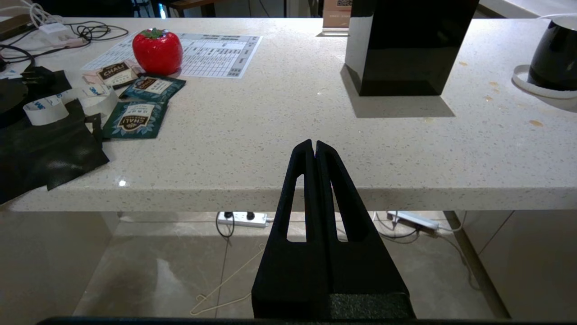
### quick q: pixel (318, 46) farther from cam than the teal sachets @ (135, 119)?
yes

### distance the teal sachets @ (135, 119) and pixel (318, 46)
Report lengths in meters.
That's roughly 0.408 m.

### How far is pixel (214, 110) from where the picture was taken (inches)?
The camera is 17.1 in from pixel (214, 110).

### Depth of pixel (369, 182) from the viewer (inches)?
The camera is 12.8 in from pixel (369, 182).

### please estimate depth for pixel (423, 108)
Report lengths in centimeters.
44.2 cm, roughly.

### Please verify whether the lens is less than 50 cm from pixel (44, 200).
yes

